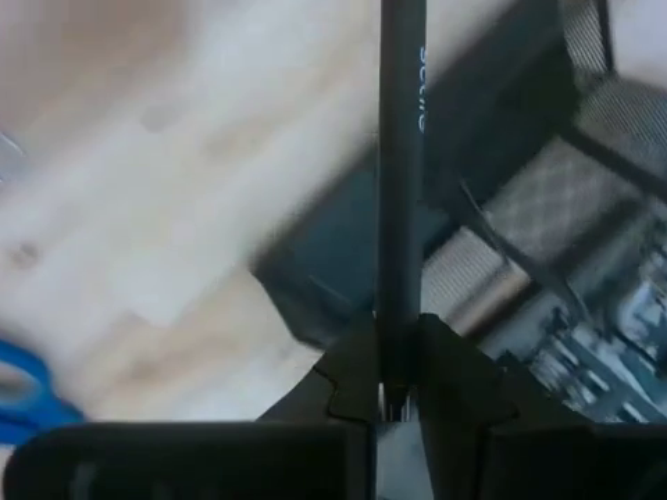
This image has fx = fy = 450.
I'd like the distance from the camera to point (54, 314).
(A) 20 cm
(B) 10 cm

A

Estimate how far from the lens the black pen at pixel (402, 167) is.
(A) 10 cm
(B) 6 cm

A

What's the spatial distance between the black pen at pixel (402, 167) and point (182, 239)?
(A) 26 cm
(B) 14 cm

B

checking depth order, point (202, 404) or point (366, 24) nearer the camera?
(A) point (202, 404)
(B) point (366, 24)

B

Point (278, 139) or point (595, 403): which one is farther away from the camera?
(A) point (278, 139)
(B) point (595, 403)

B

